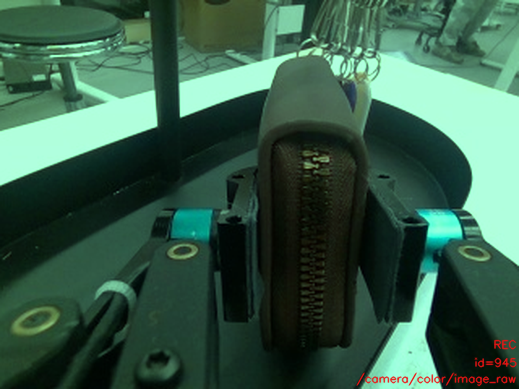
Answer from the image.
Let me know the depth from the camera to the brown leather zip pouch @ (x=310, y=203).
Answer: 84 mm from the camera.
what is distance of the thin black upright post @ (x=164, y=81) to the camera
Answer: The depth is 172 mm.
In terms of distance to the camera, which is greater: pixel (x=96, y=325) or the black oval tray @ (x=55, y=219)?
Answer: That would be the black oval tray @ (x=55, y=219).
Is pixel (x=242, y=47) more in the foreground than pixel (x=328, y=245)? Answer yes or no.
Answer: no
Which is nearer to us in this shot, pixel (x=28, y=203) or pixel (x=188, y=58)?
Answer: Pixel (x=28, y=203) is the nearer one.
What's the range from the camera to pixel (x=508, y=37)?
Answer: Estimated at 2850 mm.
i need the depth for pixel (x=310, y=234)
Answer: Looks like 87 mm.
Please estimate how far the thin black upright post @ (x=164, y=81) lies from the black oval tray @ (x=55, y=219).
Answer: Around 84 mm.
